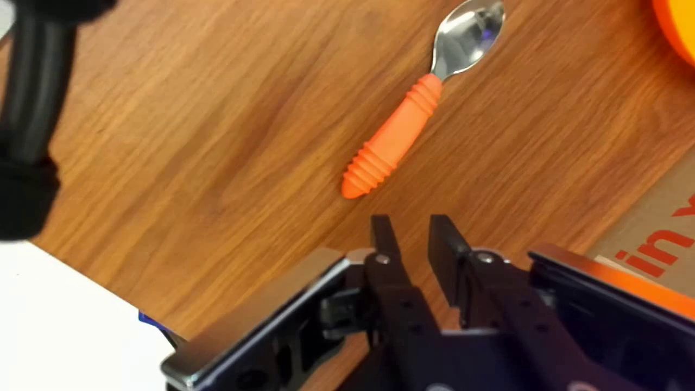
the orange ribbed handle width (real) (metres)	0.020
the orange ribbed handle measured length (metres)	0.085
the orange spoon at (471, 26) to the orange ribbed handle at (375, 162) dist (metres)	0.091
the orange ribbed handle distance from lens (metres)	0.226
